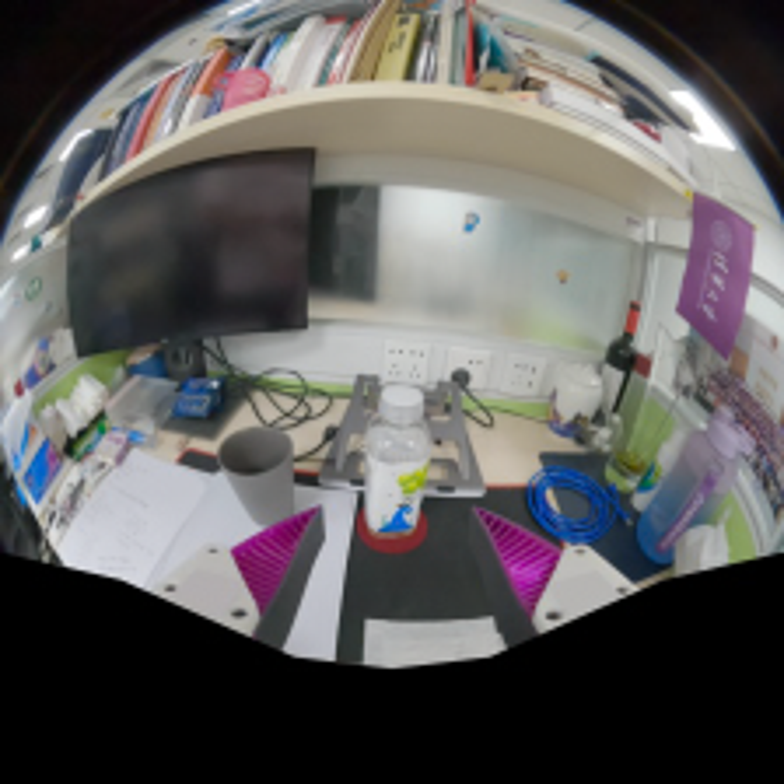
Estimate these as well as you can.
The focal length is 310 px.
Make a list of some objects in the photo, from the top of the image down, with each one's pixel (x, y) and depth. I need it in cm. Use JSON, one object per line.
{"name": "black monitor", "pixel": [218, 246], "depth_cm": 39.1}
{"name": "dark wine bottle", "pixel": [617, 365], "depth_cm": 46.7}
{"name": "clear plastic bottle", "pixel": [397, 439], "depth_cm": 26.9}
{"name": "gray cup", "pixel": [257, 463], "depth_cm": 34.1}
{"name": "blue coiled cable", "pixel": [603, 498], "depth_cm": 37.4}
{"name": "white paper sheet", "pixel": [218, 519], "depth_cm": 31.4}
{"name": "red round coaster", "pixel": [386, 544], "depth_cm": 32.5}
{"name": "black desk mat", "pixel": [617, 547], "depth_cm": 29.3}
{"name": "white paper sheet", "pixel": [386, 642], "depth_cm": 21.5}

